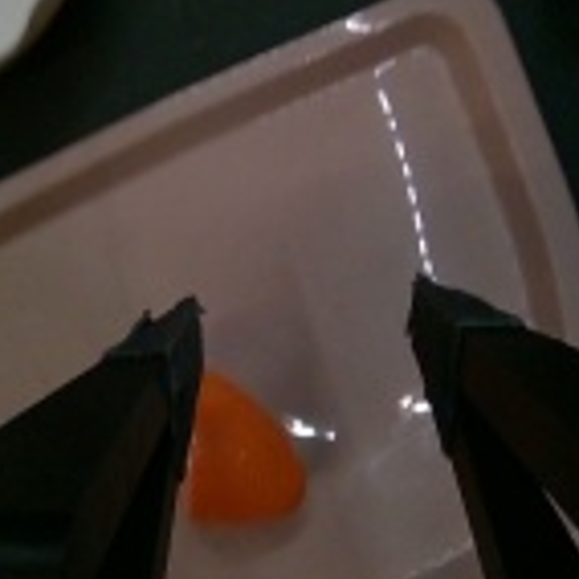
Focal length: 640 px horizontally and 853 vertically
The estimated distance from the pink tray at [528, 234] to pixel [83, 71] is 6.0 inches.
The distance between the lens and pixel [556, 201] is 8.0 inches.
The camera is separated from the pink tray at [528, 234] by 8.2 inches.
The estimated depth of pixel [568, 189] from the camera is 8.5 inches.
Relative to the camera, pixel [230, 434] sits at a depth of 7.7 inches.
